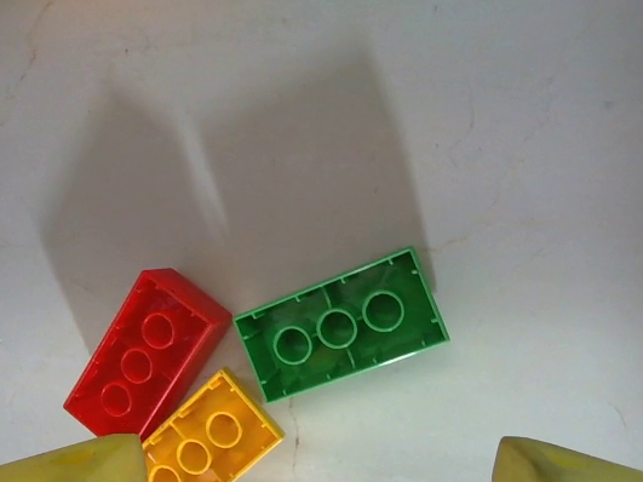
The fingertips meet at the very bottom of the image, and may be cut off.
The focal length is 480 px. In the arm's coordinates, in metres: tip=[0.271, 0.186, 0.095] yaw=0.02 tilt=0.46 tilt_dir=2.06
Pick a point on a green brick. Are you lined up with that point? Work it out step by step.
Green brick: pixel (371, 316)
Spot straight below the gripper: (360, 383)
Error right in the image ≈ 0.002 m
Error up in the image ≈ 0.022 m
Image right, in the arm's axes = (cos(yaw), sin(yaw)) = (cos(0.02), sin(0.02)) = (1.000, 0.020)
Image up, in the arm's axes = (-sin(yaw), cos(yaw)) = (-0.020, 1.000)
Move = error right × image right + error up × image up = 0.002 × (1.000, 0.020) + 0.022 × (-0.020, 1.000) = (0.002, 0.022) m
Target = tip + move = (0.271, 0.186) + (0.002, 0.022) = (0.273, 0.208) m
Distance to move = √(0.002² + 0.022²) = 0.022 m
Lined up (within 0.02 m)? 0.022 ≥ 0.02, so no
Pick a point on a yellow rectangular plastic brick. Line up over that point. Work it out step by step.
Yellow rectangular plastic brick: pixel (220, 431)
Spot straight below the gripper: (360, 383)
Error right in the image ≈ -0.049 m
Error up in the image ≈ -0.021 m
Image right, in the arm's axes = (cos(yaw), sin(yaw)) = (cos(0.02), sin(0.02)) = (1.000, 0.020)
Image up, in the arm's axes = (-sin(yaw), cos(yaw)) = (-0.020, 1.000)
Move = error right × image right + error up × image up = -0.049 × (1.000, 0.020) + (-0.021) × (-0.020, 1.000) = (-0.049, -0.022) m
Target = tip + move = (0.271, 0.186) + (-0.049, -0.022) = (0.222, 0.164) m
Distance to move = √((-0.049)² + (-0.022)²) = 0.054 m
Lined up before moving (within 0.02 m)? 0.054 ≥ 0.02, so no
